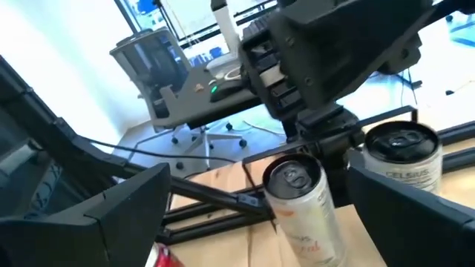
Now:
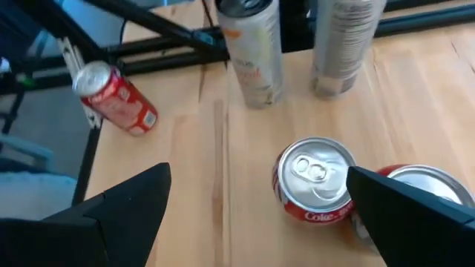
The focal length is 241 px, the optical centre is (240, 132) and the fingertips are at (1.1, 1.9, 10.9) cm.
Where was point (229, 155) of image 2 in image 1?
out of view
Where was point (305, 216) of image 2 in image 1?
out of view
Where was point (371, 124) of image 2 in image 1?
out of view
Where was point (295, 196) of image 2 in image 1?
out of view
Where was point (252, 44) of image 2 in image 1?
[306, 220]
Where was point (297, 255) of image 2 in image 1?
out of view
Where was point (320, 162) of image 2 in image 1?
out of view
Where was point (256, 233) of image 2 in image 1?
out of view
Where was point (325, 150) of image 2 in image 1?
out of view
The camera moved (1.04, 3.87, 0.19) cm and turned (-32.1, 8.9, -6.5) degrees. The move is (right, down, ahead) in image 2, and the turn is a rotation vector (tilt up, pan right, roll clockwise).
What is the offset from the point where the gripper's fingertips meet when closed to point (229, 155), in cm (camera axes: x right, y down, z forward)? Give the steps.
In image 1: out of view, so can't triangulate
Depth: about 32.2 cm
Right of the camera = (x - centre x) * depth / focal length = (229 - 240) * 32.2 / 241 = -1.5 cm
Down from the camera = (y - centre y) * depth / focal length = (155 - 132) * 32.2 / 241 = 3.1 cm
From the fingertips = (right, down, depth) - fingertips = (-1.5, 3.1, 32.2) - (1.1, 1.9, 10.9) = (-2.6, 1.2, 21.3) cm
Is that point where the fingertips would close? no
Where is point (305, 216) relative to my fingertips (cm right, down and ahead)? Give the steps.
In image 1: out of view, so can't triangulate
Depth: about 16.9 cm
Right of the camera = (x - centre x) * depth / focal length = (305 - 240) * 16.9 / 241 = 4.6 cm
Down from the camera = (y - centre y) * depth / focal length = (216 - 132) * 16.9 / 241 = 5.9 cm
From the fingertips = (right, down, depth) - fingertips = (4.6, 5.9, 16.9) - (1.1, 1.9, 10.9) = (3.5, 4.0, 6.0) cm
Is that point where the fingertips would close? no
